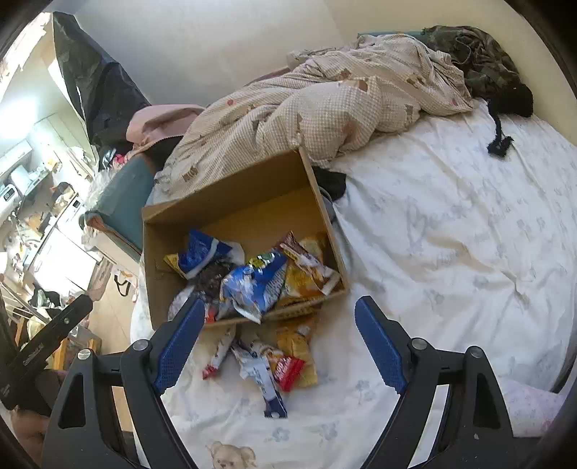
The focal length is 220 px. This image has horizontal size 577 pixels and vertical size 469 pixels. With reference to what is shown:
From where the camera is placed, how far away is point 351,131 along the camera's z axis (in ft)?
1.352

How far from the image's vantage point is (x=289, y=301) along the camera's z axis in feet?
0.882

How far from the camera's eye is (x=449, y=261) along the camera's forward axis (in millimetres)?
225

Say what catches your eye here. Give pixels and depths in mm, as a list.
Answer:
- blue bag (252, 285): 246 mm
- brown cardboard box (231, 202): 347 mm

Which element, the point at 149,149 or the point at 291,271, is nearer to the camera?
the point at 291,271

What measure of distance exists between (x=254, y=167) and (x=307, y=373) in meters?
0.259

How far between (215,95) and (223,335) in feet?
5.451

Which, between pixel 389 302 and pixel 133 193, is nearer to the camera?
pixel 389 302

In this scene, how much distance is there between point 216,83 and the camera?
129.1 centimetres

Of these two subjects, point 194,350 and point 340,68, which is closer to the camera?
point 194,350

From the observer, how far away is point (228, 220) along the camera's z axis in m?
0.386

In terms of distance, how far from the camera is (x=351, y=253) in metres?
0.312

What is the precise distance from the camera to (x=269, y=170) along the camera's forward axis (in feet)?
0.955

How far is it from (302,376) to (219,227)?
279mm

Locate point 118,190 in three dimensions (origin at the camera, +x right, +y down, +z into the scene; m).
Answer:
(-0.542, -0.168, 0.594)

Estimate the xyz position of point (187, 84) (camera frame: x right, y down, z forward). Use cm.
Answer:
(-67.8, -114.9, 124.0)

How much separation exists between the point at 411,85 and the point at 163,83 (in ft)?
5.343

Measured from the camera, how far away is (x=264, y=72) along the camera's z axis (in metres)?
1.295
